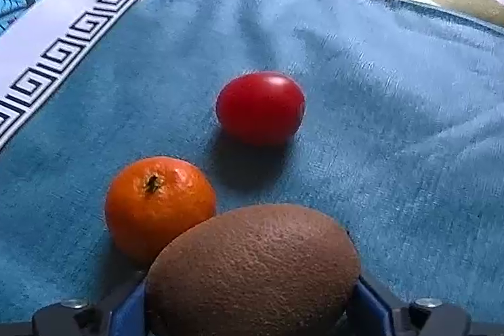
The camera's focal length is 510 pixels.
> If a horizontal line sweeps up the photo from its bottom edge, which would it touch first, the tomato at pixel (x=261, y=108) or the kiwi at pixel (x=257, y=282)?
The kiwi.
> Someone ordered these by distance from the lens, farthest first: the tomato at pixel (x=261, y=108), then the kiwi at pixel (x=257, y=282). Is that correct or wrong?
Correct.
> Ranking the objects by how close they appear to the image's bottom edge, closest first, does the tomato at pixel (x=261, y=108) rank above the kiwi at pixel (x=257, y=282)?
No.
